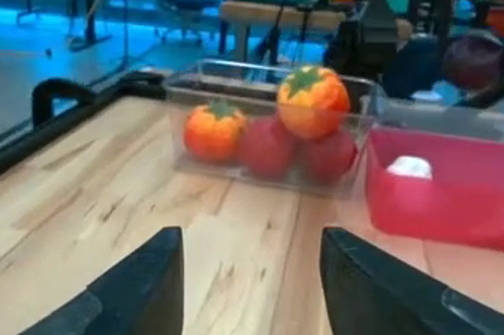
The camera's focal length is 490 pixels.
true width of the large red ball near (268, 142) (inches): 2.5
